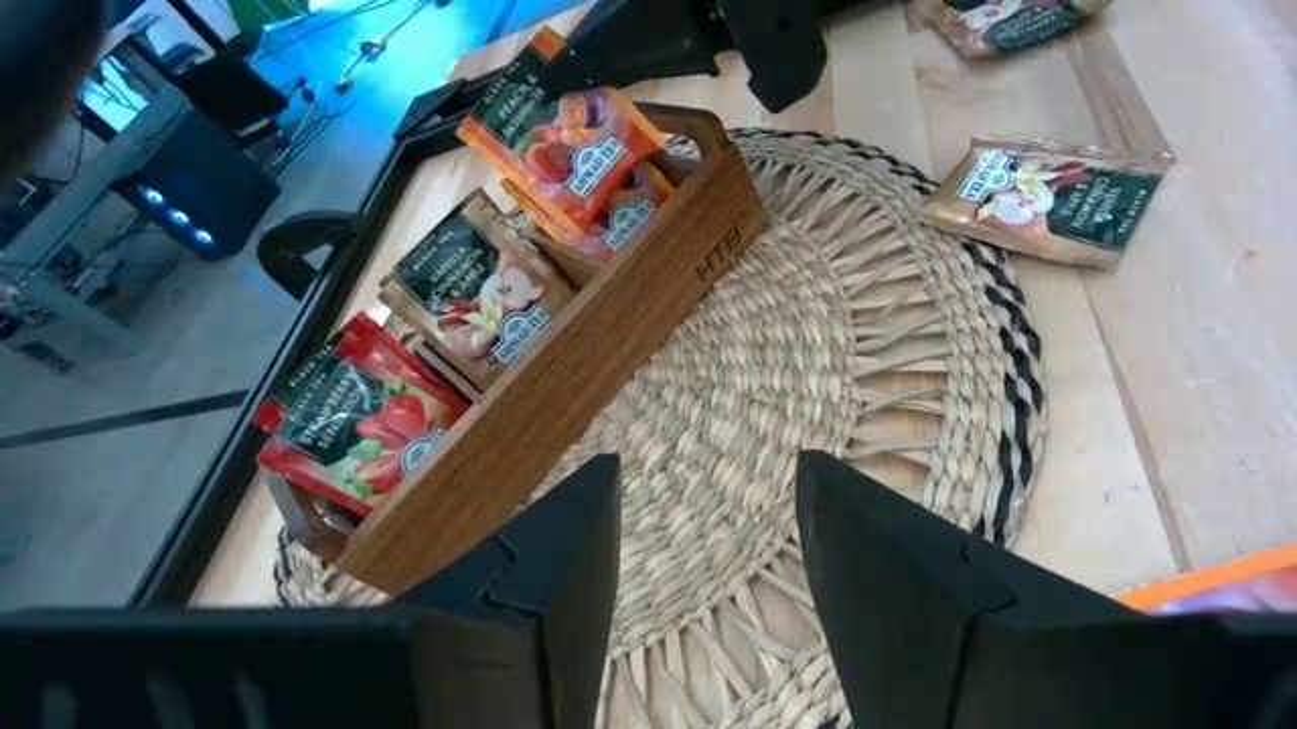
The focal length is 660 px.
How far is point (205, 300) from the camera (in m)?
2.804
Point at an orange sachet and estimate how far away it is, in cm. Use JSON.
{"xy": [564, 142], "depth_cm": 30.1}
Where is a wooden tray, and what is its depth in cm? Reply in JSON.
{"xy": [452, 505], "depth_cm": 26.7}
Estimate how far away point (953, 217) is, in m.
0.274
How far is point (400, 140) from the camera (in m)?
0.574
